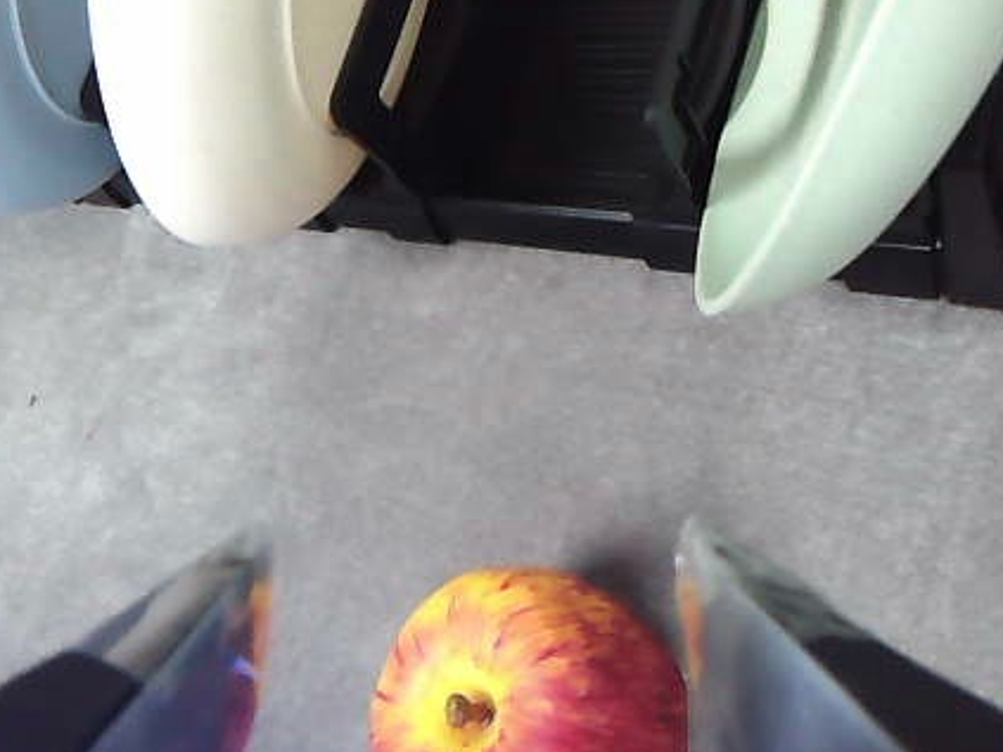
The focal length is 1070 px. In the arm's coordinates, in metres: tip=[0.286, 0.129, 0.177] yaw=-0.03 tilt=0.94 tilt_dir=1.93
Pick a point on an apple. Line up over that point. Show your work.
Apple: at (532, 717)
Going straight down, the gripper lands at: (778, 728)
Gap right in the picture ≈ -0.040 m
Gap up in the picture ≈ -0.003 m
Picture right, in the arm's axes = (cos(yaw), sin(yaw)) = (cos(-0.03), sin(-0.03)) = (1.000, -0.030)
Picture up, in the arm's axes = (-sin(yaw), cos(yaw)) = (0.030, 1.000)
Move = gap right · picture right + gap up · picture up = -0.040 · (1.000, -0.030) + (-0.003) · (0.030, 1.000) = (-0.040, -0.002) m
New position = tip + move = (0.286, 0.129) + (-0.040, -0.002) = (0.246, 0.127) m
Distance to move = √((-0.040)² + (-0.002)²) = 0.040 m
Lined up before moving (within 0.02 m)? 0.040 ≥ 0.02, so no
